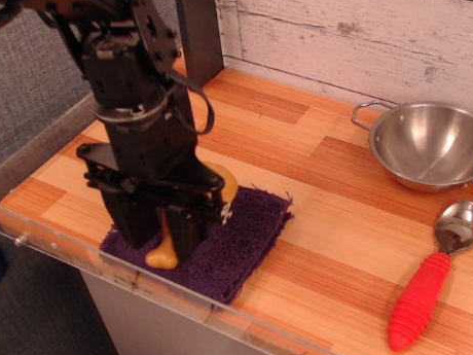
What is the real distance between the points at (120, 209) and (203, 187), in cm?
6.8
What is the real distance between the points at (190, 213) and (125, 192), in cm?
4.9
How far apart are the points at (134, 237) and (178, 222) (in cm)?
5.2
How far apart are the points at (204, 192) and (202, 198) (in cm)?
0.6
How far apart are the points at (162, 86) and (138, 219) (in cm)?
9.6
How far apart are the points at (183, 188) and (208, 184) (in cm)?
2.4
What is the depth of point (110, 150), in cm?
38.7
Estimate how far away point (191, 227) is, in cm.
37.7
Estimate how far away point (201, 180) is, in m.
0.359
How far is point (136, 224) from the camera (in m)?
0.406
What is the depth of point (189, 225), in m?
0.374
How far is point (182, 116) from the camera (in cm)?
37.1
